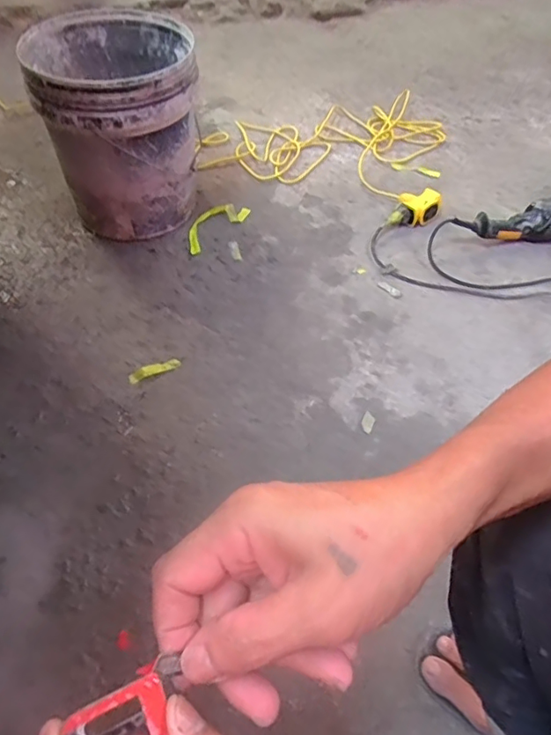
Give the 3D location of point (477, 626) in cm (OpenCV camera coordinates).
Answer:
(14.8, 19.0, 39.5)

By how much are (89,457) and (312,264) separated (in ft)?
1.782

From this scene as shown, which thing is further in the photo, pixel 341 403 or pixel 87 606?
pixel 341 403

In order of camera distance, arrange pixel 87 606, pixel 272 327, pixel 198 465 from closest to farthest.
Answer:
pixel 87 606 → pixel 198 465 → pixel 272 327

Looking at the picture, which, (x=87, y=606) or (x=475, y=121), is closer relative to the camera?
(x=87, y=606)

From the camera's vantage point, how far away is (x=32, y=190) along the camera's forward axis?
1126 mm

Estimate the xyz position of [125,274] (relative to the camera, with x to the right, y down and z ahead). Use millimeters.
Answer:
(-285, -177, 1009)

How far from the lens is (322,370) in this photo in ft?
2.920

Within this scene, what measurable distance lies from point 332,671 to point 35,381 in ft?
2.475

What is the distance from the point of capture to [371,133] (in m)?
1.342

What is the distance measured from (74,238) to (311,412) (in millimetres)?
608

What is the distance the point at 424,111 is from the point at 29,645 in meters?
1.480

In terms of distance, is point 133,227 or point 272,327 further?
point 133,227

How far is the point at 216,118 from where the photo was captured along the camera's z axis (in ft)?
4.463

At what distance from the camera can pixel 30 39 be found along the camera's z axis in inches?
34.94

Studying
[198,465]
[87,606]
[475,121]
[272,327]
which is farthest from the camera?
[475,121]

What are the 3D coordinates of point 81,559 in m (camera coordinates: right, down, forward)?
(-0.252, 0.249, 0.691)

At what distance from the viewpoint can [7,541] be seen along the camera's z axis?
27.54 inches

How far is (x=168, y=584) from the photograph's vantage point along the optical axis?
21.9cm

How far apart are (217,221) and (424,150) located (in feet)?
1.903

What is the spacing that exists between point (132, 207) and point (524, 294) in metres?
0.752

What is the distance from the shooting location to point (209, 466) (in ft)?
2.554

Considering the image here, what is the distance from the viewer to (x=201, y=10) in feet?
5.541
